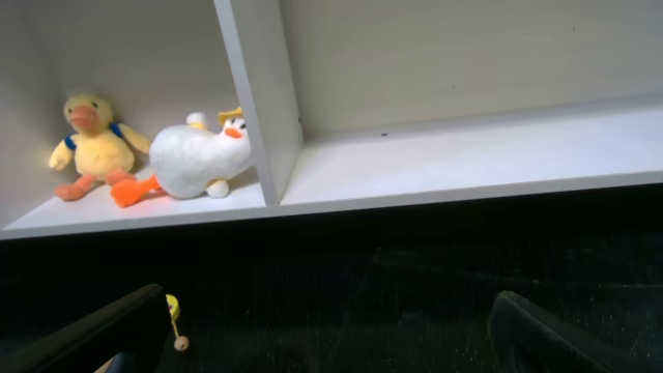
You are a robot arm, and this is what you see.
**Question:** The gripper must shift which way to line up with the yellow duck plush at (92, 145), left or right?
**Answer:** left

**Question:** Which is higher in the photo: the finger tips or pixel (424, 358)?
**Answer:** the finger tips

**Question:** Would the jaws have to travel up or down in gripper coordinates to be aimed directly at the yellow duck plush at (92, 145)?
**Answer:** down

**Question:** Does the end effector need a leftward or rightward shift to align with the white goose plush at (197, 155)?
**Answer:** left

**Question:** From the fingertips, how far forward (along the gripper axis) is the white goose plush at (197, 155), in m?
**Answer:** 0.230 m

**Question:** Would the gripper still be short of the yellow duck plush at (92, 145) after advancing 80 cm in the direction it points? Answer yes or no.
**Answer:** no

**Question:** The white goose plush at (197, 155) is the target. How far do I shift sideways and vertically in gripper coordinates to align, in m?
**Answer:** left by 0.133 m; down by 0.053 m

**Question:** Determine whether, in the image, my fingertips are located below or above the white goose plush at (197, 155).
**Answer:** below

